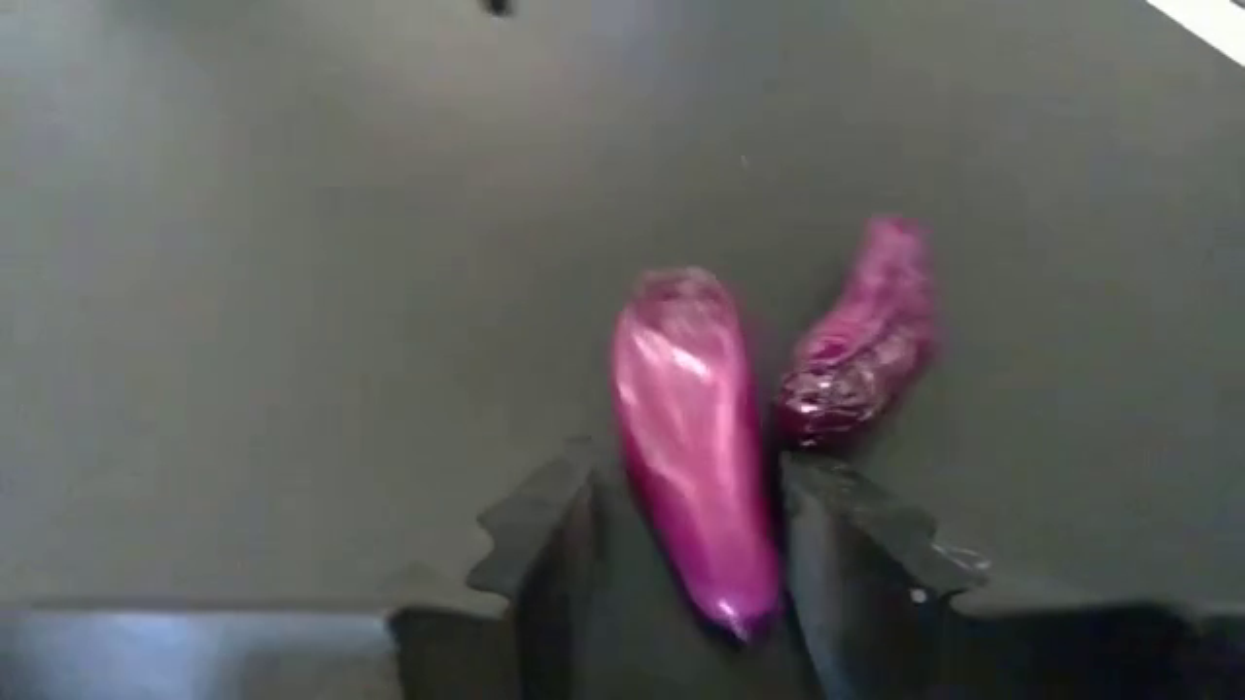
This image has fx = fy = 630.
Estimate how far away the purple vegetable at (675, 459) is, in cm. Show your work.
Physical size ≈ 1.9 cm
Endpoints: (629, 466), (758, 448)
Size in pixels = sqrt((758 - 629)^2 + (466 - 448)^2) = 130 px
Distance from the camera = focal length * physical size / size in pixels = 630 * 1.9 / 130 = 9.2 cm
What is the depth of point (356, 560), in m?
0.104
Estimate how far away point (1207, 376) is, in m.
0.110
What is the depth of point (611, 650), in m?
0.093
